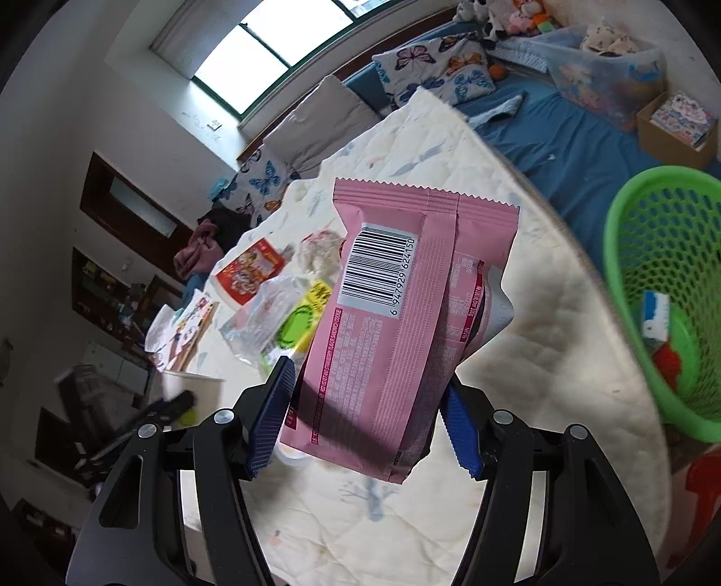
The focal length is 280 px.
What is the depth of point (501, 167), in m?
0.256
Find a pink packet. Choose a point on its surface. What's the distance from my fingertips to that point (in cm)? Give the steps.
Where the fingertips would meet: pixel (365, 367), depth ≈ 12.9 cm
Pink packet: pixel (371, 345), depth ≈ 9.9 cm
Ahead = object depth - fingertip depth = 9.9 - 12.9 = -3.0 cm
Right of the fingertips ≈ 0.2 cm
Down from the fingertips ≈ -1.7 cm
Straight-line distance = √(ahead² + right² + down²) = √((-3.0)² + 0.2² + (-1.7)²) = 3.5 cm
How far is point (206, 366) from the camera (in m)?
0.476
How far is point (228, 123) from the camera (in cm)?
191.0
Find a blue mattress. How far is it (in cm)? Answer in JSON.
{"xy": [577, 159], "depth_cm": 50.9}
